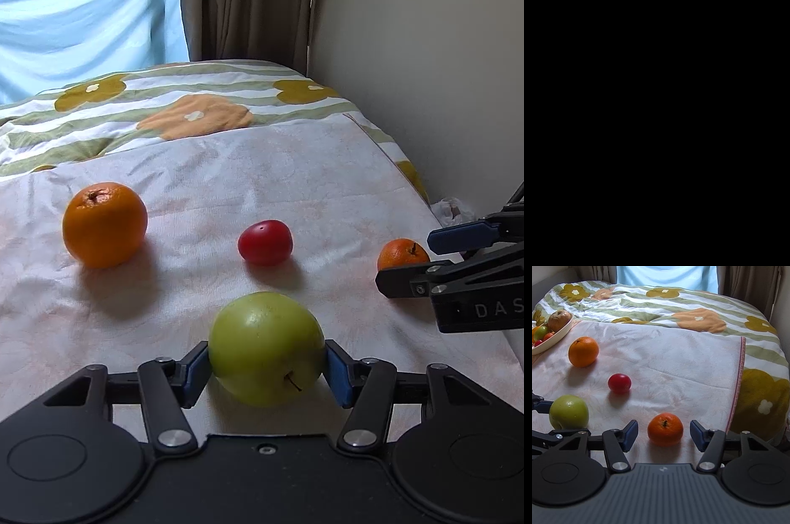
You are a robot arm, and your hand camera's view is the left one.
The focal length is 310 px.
Q: Could you work out the distance between the green apple at (267, 347) and the white towel at (316, 169)? Report lengths in centimeters. No need to be exact. Leave out the unit.
A: 21
Q: Could you work out the distance between the point at (312, 122) and the point at (136, 213)? Report lengths in centimeters. No need to be exact. Leave out the unit.
A: 26
Q: Could you work out the distance between the point at (192, 71) and the point at (466, 241)? Report lengths in centimeters. No need to be exact. Leave out the unit.
A: 108
Q: Could you work out the distance between the point at (319, 292) and the point at (274, 334)? Report lengths in centimeters. No need to be exact. Leave out the unit.
A: 9
